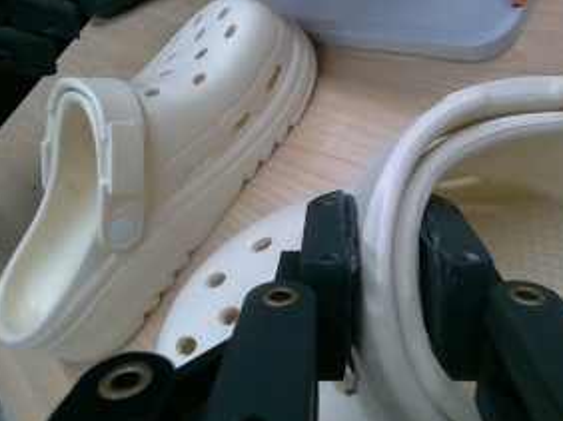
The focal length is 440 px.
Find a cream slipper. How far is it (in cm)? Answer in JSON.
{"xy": [158, 140], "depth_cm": 23.3}
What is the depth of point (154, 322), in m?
0.268
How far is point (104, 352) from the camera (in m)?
0.263
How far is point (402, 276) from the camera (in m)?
0.084
